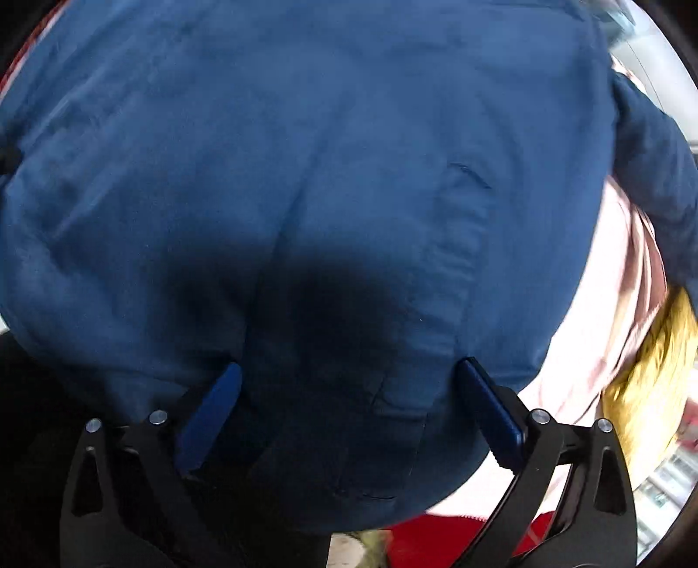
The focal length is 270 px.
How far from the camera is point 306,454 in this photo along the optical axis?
0.110 metres

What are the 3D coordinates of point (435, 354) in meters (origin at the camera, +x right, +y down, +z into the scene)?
(0.040, 0.029, 0.114)

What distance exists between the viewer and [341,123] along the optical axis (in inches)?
3.93

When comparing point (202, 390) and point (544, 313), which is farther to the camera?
point (544, 313)

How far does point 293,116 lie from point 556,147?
15.1 cm

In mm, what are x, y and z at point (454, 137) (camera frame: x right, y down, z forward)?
(51, -72, 106)

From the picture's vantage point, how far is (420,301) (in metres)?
0.112

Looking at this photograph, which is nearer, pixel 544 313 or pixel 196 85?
pixel 196 85

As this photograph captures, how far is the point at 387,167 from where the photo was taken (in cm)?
10.4

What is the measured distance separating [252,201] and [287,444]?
110mm

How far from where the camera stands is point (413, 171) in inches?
4.17

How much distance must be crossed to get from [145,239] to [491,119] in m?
0.179

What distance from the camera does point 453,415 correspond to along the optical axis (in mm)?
115

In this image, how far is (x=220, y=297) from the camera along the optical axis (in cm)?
10.5

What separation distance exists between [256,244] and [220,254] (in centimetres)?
1.6

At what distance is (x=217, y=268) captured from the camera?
4.05 inches
